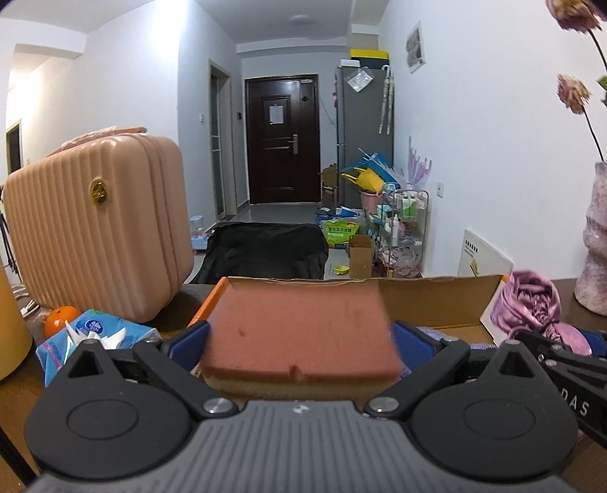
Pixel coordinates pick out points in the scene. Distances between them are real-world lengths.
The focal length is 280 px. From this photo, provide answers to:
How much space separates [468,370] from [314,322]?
0.077 metres

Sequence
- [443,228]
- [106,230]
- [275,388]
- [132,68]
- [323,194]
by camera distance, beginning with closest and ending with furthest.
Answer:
[275,388]
[106,230]
[443,228]
[132,68]
[323,194]

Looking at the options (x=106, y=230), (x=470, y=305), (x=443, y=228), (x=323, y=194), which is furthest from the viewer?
(x=323, y=194)

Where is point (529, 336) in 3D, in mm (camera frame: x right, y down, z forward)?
(151, 55, 138)

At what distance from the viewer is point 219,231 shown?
111.8 cm

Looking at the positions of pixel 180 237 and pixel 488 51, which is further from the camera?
pixel 488 51

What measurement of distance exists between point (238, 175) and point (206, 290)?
391.9 cm

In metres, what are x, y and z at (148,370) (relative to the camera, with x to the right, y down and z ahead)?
(-0.048, 0.037, 0.074)

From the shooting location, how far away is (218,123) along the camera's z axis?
3.353 m

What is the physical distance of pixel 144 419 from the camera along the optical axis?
4.8cm

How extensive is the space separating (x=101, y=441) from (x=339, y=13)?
388.4 cm

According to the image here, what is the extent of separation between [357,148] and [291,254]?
193.6 centimetres

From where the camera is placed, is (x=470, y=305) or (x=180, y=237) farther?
(x=180, y=237)

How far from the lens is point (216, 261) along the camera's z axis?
43.51 inches

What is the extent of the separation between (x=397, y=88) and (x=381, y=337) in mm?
2760

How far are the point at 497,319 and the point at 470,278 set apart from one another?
11.3 cm

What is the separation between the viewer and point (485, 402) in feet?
0.171

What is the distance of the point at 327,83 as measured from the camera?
3.831 m

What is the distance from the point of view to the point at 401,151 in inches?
91.58

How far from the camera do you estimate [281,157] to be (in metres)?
4.359

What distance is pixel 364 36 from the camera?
8.755ft

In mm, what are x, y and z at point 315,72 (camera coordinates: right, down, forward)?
(205, -2807, 3763)

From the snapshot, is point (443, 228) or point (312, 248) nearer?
point (312, 248)
